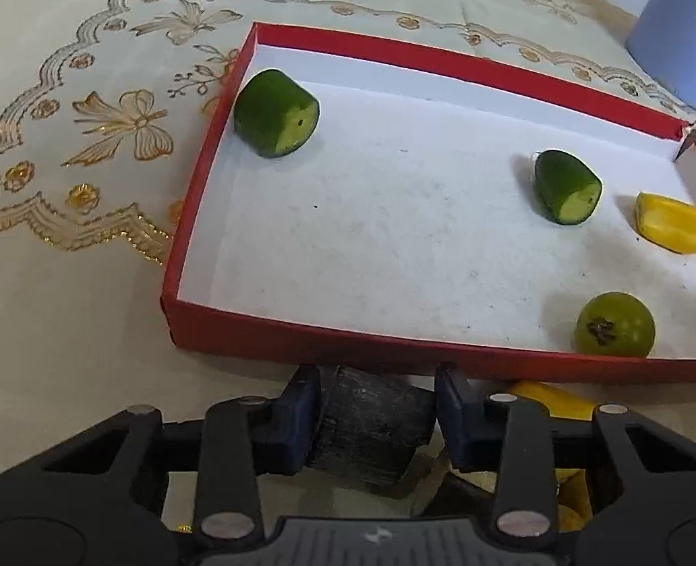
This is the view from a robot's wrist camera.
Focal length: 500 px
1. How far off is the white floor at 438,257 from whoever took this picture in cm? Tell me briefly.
22.2 cm or so.
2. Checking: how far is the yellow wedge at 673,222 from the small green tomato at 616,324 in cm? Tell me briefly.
About 11.5 cm.
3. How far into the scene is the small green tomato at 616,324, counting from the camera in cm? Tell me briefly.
Estimated at 18.2 cm.
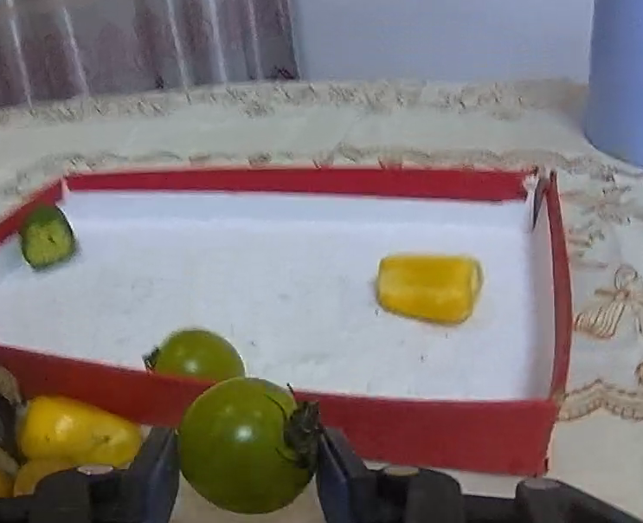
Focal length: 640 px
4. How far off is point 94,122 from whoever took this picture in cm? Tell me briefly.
67.8 cm or so.
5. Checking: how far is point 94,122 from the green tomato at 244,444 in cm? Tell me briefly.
About 62.9 cm.
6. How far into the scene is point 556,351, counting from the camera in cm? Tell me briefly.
Estimated at 22.8 cm.
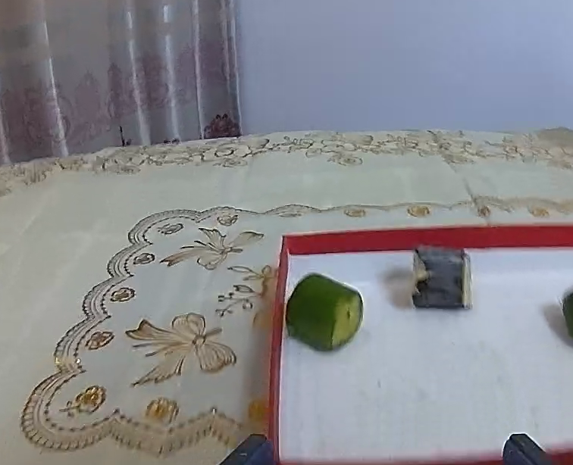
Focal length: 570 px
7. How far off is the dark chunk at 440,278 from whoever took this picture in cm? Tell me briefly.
30.5 cm or so.
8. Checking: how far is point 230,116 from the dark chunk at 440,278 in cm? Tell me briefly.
About 121.7 cm.
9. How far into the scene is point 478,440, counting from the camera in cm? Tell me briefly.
Estimated at 22.8 cm.
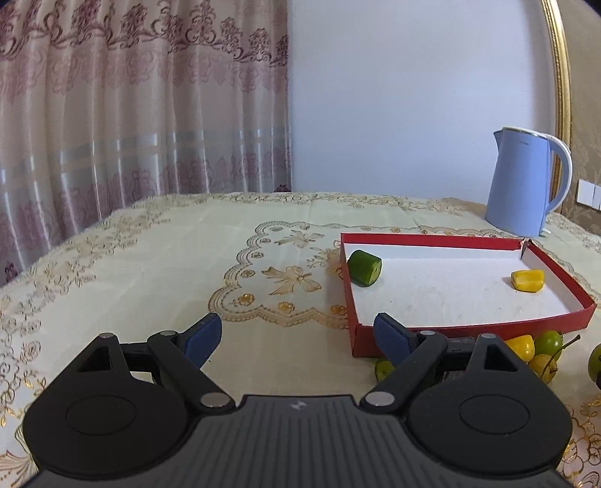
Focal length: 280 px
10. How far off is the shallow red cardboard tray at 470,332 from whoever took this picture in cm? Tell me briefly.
18.9 cm or so.
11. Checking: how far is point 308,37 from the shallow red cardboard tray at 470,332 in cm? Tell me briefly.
About 143.7 cm.
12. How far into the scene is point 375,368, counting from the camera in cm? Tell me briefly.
Estimated at 18.6 cm.
